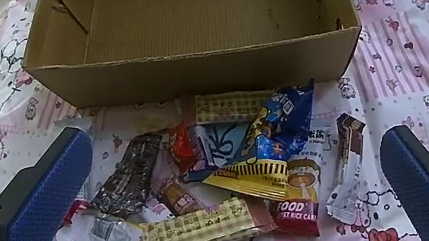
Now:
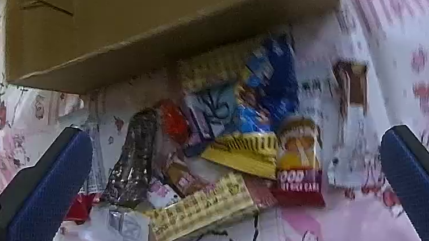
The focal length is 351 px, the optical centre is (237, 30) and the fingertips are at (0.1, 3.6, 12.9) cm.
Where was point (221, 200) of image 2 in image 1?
[223, 220]
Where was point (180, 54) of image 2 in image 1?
[193, 91]
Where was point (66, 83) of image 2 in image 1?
[71, 91]
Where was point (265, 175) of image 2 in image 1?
[274, 198]
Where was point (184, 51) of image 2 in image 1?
[196, 90]
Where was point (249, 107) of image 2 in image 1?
[266, 138]
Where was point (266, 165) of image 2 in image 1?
[276, 189]
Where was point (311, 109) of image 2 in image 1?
[314, 153]
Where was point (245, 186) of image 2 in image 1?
[248, 210]
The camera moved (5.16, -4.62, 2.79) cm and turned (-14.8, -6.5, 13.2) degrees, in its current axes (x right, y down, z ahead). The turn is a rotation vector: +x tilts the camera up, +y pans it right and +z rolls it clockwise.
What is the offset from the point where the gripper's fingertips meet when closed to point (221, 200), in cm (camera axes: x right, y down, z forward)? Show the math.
Same point in image 1: (223, 220)
Lens distortion: large, but it has little effect on this depth
With the camera's turn undone = (223, 220) rotated by (14.8, 6.5, -13.2) degrees = (292, 111)
Parallax in y = 111 - 200 = -89 px
Pixels from centre = 111 - 30 = 81 px
Depth = (focal length * move down - pixels from centre * move ahead) / parallax = (351 * (-4.62) - 81 * 2.79) / (-89) = (-1621.62 - 225.99) / (-89) = -1847.61 / (-89) = 20.8 cm
Right of the camera ≈ -1.0 cm
Down from the camera ≈ 11.0 cm
From the fingertips = (right, down, depth) - fingertips = (-1.0, 11.0, 20.8) - (0.1, 3.6, 12.9) = (-1.1, 7.4, 7.9) cm
Between the fingers? no
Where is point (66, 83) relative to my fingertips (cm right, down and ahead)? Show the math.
Same point in image 1: (71, 91)
Lens distortion: too large to triangulate
Depth ≈ 28.7 cm
Right of the camera ≈ -15.4 cm
Down from the camera ≈ 4.7 cm
From the fingertips = (right, down, depth) - fingertips = (-15.4, 4.7, 28.7) - (0.1, 3.6, 12.9) = (-15.5, 1.1, 15.8) cm
Between the fingers? no
